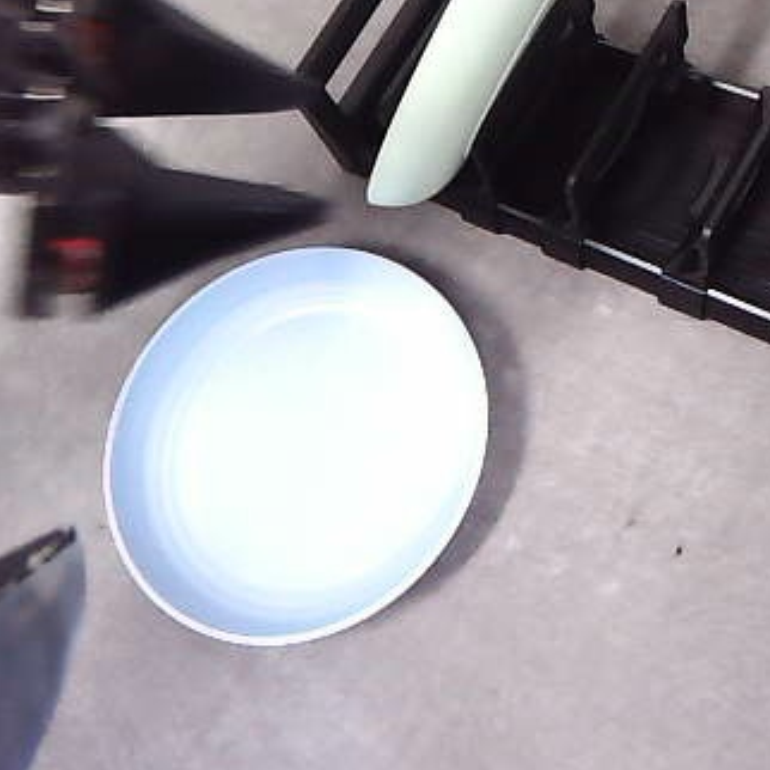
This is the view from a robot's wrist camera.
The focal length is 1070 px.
**Question:** Check whether the plate at (300, 438) lies right of the TCP.
**Answer:** no

**Question:** remaining TCP advance to the plate at (300, 438)? Roughly is fine. Use a full sentence.
**Answer:** Along the gripper's pointing direction, the plate at (300, 438) lies ahead of the fingertips by 378 millimetres.

